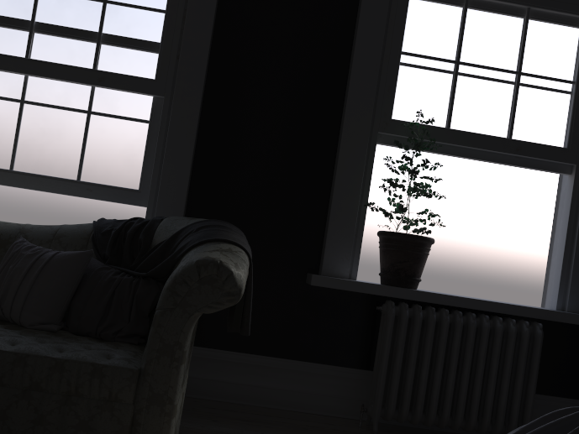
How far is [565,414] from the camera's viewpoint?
2.54m

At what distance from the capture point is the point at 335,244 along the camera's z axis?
4835 mm

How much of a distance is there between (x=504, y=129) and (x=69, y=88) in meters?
2.88

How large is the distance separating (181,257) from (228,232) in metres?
0.27

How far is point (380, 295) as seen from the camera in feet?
16.3

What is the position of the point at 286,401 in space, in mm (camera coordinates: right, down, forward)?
(-22, 1213, 4859)

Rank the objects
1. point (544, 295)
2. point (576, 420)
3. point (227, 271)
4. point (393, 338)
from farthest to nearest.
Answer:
1. point (544, 295)
2. point (393, 338)
3. point (227, 271)
4. point (576, 420)

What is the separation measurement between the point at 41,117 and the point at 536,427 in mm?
3633

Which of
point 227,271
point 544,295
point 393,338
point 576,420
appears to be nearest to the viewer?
point 576,420

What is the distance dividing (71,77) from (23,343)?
209 cm

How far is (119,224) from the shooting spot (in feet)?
14.0

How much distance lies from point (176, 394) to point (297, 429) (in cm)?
134

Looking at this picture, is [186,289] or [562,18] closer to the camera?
[186,289]

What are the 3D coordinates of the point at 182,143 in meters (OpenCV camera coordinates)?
(-0.68, -0.47, 4.78)

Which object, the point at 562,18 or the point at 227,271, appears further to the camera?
the point at 562,18

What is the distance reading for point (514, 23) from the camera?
16.6ft

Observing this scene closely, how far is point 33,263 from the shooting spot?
3820 millimetres

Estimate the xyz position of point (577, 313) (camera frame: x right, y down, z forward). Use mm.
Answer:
(1920, 644, 4945)

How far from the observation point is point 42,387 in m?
3.17

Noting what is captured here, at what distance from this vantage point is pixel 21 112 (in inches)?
189

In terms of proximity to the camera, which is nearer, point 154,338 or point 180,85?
point 154,338

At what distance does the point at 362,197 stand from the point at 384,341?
37.5 inches

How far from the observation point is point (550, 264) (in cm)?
537
